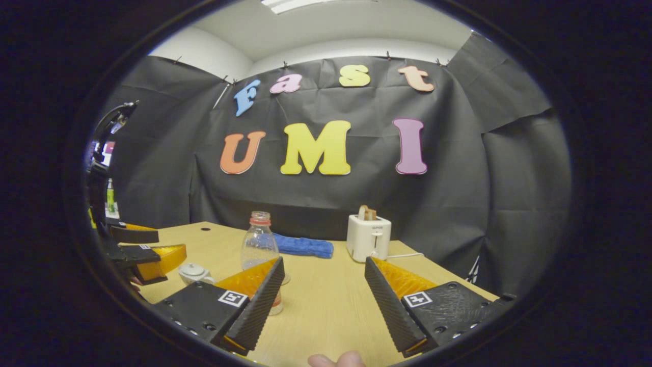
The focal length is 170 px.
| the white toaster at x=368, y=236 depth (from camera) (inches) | 19.3 |
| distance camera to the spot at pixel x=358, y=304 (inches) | 10.5 |
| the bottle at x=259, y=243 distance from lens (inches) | 7.9 |
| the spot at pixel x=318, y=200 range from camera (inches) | 29.4 |
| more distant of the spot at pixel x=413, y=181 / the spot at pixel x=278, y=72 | spot at pixel x=278, y=72 |
